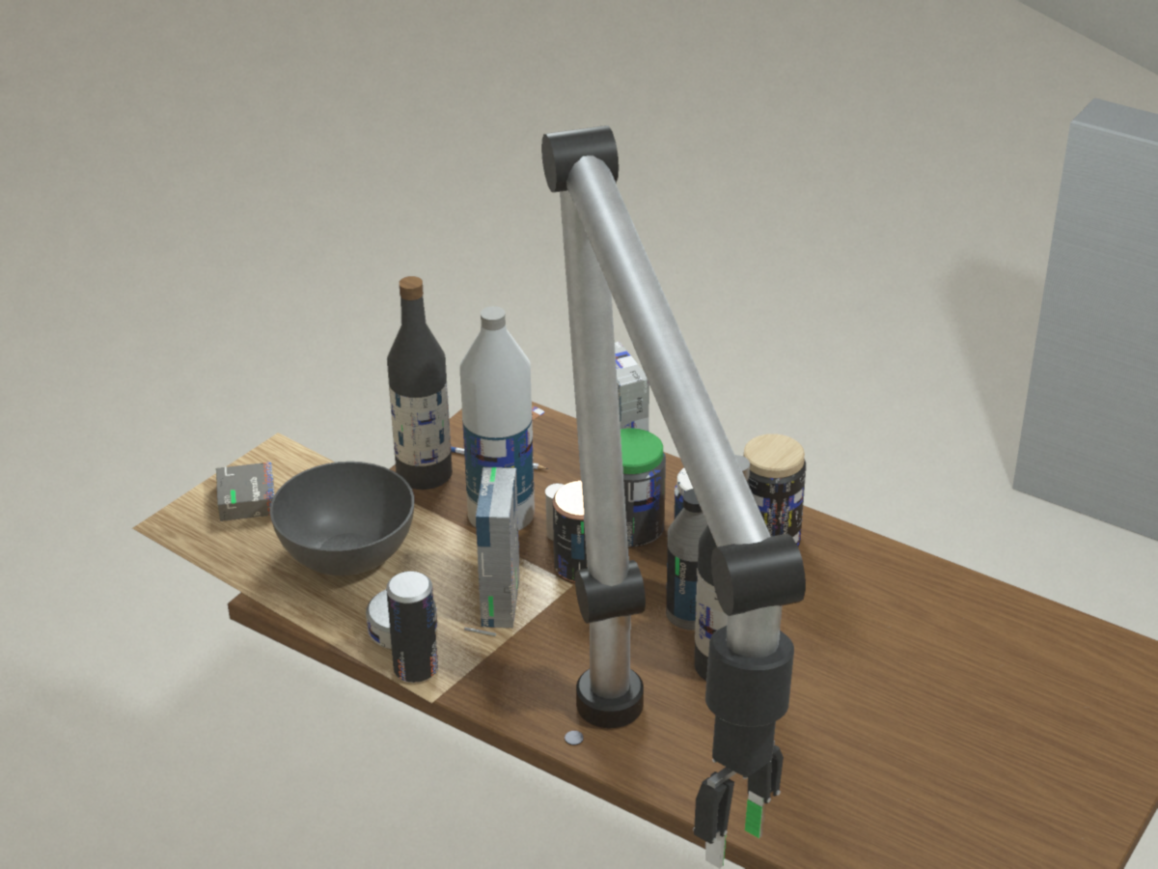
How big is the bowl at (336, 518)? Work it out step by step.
Physical size ~ 17.7 cm
Edge pixels: (271, 518), (412, 518)
Apparent size = 412 - 271 = 141 px
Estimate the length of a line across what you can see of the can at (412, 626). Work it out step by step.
Physical size ~ 5.1 cm
Edge pixels: (389, 628), (434, 625)
Apparent size = sqrt((434 - 389)**2 + (628 - 625)**2) = 45 px
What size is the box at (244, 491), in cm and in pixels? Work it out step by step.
Physical size ~ 7.2 cm
Edge pixels: (217, 494), (273, 488)
Apparent size = sqrt((273 - 217)**2 + (494 - 488)**2) = 56 px
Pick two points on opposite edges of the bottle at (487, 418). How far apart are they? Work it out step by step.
Physical size ~ 8.5 cm
Edge pixels: (462, 419), (530, 417)
Apparent size = sqrt((530 - 462)**2 + (419 - 417)**2) = 68 px
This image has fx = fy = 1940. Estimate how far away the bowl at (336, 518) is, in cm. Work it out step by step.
Distance from the camera = focal length * physical size / apparent size = 1940 * 17.7 / 141 = 243.5 cm
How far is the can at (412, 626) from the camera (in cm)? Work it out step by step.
Distance from the camera = focal length * physical size / apparent size = 1940 * 5.1 / 45 = 219.9 cm
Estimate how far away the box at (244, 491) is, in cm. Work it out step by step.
Distance from the camera = focal length * physical size / apparent size = 1940 * 7.2 / 56 = 249.4 cm
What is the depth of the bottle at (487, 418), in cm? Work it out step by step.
Distance from the camera = focal length * physical size / apparent size = 1940 * 8.5 / 68 = 242.5 cm
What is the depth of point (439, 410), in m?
2.517
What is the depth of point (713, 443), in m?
1.713
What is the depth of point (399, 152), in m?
5.158
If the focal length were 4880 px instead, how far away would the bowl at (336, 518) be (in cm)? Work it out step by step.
Distance from the camera = focal length * physical size / apparent size = 4880 * 17.7 / 141 = 612.6 cm
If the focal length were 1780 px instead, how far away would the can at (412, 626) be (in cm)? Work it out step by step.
Distance from the camera = focal length * physical size / apparent size = 1780 * 5.1 / 45 = 201.7 cm
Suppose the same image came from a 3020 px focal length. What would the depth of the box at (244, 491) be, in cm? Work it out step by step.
Distance from the camera = focal length * physical size / apparent size = 3020 * 7.2 / 56 = 388.3 cm
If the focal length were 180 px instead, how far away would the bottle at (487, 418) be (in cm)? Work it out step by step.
Distance from the camera = focal length * physical size / apparent size = 180 * 8.5 / 68 = 22.5 cm
